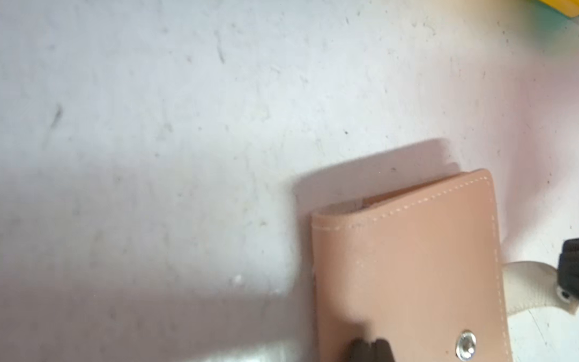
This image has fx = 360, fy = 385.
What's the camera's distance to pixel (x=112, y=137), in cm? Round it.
7 cm
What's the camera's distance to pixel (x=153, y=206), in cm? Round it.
8 cm
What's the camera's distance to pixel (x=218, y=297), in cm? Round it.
8 cm
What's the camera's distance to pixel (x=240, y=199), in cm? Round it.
9 cm
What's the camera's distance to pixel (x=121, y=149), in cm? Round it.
8 cm
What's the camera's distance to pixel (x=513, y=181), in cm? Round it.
16 cm
